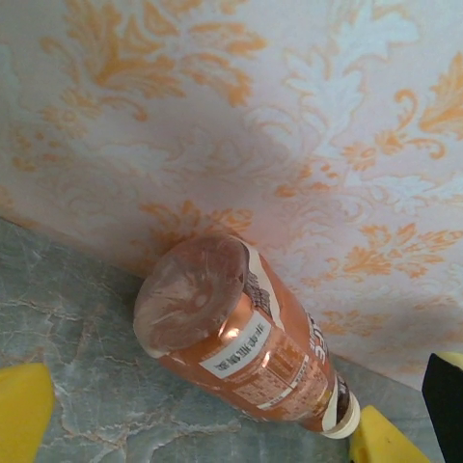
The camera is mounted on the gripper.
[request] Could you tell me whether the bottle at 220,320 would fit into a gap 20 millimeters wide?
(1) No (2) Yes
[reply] 1
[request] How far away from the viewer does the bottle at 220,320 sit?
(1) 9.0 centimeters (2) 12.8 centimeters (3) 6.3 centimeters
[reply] 2
